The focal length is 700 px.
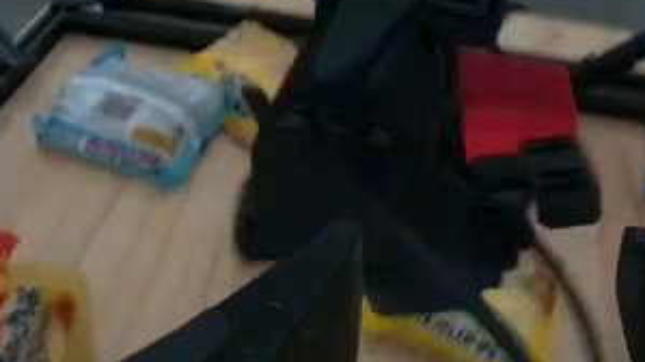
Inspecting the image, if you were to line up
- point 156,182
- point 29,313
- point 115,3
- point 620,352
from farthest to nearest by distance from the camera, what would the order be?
point 115,3
point 156,182
point 620,352
point 29,313

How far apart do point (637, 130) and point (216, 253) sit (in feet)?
1.442

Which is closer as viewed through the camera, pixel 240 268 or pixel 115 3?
pixel 240 268

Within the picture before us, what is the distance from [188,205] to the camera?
58.1cm

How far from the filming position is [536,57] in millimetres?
767

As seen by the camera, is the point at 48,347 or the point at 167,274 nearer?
the point at 48,347

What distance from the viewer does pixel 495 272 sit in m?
0.278

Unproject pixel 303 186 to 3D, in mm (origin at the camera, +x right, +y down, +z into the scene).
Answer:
(-6, 2, 235)

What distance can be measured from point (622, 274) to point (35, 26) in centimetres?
71.1

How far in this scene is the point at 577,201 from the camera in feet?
1.068

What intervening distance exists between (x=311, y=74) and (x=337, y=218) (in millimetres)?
52

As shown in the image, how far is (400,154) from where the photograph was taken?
22.5 cm

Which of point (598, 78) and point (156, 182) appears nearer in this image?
point (156, 182)

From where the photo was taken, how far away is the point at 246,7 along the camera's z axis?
766 millimetres

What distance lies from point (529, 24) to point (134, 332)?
57.2cm

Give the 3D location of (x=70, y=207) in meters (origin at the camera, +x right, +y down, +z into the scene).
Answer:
(-0.189, 0.019, 0.573)

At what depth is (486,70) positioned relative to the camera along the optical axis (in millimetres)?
656

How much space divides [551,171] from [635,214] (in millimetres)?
313

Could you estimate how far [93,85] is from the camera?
60.8cm

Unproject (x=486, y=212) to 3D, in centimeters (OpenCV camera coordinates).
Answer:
(6.8, 1.3, 28.6)

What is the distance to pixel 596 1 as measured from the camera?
2.620 meters

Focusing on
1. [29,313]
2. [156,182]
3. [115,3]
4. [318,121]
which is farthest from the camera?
[115,3]
